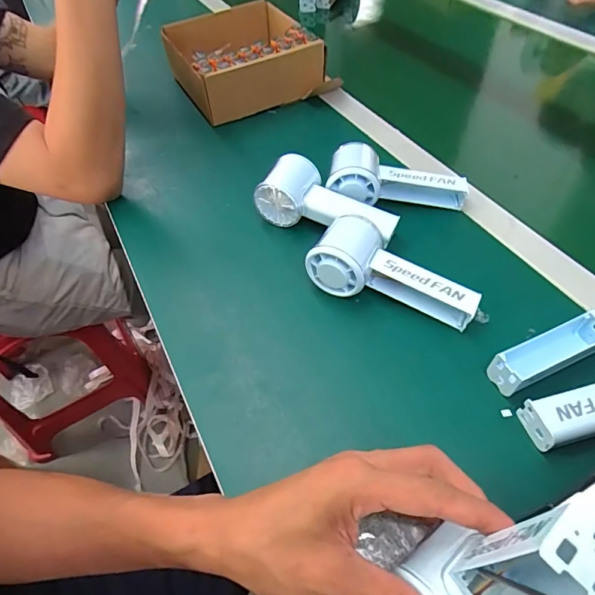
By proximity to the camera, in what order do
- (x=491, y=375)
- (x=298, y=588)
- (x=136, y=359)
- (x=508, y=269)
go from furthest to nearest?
(x=136, y=359), (x=508, y=269), (x=491, y=375), (x=298, y=588)

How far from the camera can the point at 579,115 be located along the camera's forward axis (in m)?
1.365

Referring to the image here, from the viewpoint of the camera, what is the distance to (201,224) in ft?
1.668

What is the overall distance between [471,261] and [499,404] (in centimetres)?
15.6

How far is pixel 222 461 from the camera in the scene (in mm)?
320

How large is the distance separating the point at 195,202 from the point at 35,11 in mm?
1021

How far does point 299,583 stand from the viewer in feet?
0.717

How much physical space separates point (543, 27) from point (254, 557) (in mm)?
1092

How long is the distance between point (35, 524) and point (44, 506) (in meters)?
0.012

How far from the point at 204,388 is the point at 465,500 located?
21.1 centimetres

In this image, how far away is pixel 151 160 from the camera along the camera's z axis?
0.609 metres

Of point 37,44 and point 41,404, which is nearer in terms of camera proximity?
point 37,44

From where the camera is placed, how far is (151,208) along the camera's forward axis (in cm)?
50.3

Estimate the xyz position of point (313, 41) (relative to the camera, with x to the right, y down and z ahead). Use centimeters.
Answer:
(2.2, -35.8, 59.2)

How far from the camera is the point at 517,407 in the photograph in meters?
0.332

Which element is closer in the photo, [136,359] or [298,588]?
[298,588]

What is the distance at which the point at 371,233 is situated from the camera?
0.414 m

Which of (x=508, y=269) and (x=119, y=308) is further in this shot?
(x=119, y=308)

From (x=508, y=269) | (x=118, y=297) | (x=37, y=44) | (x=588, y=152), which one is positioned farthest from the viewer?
(x=588, y=152)

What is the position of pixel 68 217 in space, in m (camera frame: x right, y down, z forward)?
(-0.420, -0.148, 0.764)

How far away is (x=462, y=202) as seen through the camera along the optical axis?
0.472 metres

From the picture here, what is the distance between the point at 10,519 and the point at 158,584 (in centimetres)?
21.6

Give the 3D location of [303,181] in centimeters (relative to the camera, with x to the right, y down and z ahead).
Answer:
(0.6, -12.6, 45.9)
